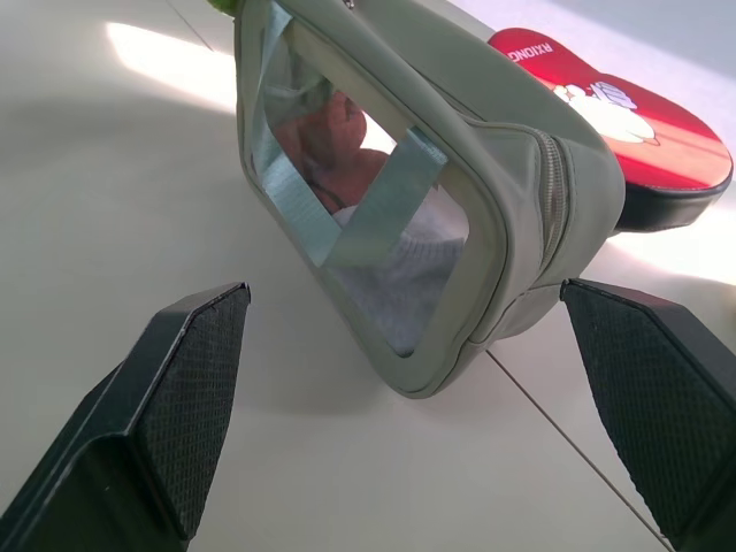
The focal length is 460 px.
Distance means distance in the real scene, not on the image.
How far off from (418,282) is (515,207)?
8.3 cm

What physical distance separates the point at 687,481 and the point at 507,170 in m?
0.123

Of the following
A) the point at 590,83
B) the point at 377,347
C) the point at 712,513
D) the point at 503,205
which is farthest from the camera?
the point at 590,83

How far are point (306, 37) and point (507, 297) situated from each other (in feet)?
0.478

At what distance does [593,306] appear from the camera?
89 mm

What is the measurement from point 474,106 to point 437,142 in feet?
0.168

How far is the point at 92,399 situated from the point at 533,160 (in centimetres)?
15.6

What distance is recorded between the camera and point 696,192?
340mm

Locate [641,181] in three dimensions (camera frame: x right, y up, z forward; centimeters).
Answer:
(20.4, 6.9, 32.9)

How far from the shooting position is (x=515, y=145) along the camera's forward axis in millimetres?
166

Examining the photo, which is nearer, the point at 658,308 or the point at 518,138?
the point at 658,308

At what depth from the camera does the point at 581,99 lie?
0.396 m

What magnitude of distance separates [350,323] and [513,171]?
5.14 inches

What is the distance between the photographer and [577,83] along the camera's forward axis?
416 millimetres

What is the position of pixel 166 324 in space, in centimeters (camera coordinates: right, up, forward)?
(-3.1, -0.8, 7.2)

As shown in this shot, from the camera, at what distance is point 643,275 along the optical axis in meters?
0.356

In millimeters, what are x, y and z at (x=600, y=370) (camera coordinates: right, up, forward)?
(45, -18, 86)

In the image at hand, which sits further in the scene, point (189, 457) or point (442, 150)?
point (442, 150)

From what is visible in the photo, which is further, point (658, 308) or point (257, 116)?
point (257, 116)

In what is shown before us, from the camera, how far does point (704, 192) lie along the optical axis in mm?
342

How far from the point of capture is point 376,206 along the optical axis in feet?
0.635

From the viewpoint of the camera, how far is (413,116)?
6.76 inches

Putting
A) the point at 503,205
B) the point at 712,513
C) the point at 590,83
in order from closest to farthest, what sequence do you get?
the point at 712,513 → the point at 503,205 → the point at 590,83
